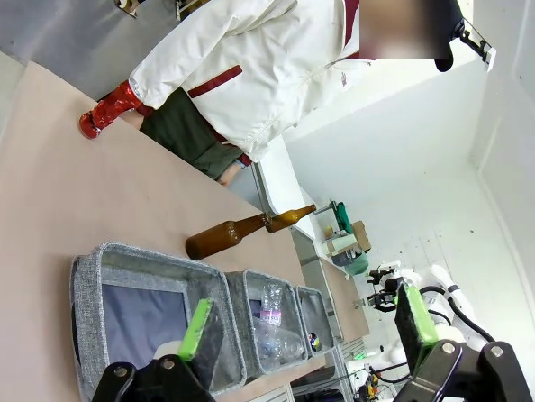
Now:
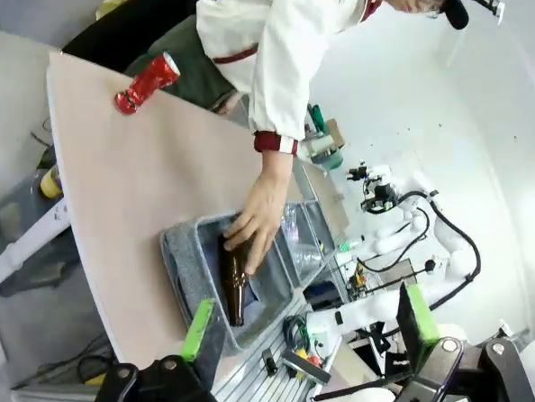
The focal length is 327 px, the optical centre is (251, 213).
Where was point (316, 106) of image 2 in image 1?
[341, 204]
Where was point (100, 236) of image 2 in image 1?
[4, 230]
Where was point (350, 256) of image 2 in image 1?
[362, 364]
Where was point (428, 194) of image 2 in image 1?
[446, 289]
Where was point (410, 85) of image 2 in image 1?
[442, 188]
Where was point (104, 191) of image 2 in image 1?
[28, 193]
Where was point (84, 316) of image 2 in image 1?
hidden
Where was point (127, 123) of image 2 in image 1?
[86, 144]
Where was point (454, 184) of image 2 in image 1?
[484, 292]
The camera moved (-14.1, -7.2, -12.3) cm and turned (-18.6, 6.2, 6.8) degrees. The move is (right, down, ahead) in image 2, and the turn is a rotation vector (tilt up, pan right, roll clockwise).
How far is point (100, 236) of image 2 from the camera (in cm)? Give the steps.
In image 1: (4, 230)
Lens distortion: too large to triangulate
Estimated depth: about 41.2 cm
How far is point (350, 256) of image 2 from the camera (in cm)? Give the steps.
In image 1: (362, 364)
Lens distortion: too large to triangulate
Estimated depth: about 227.7 cm
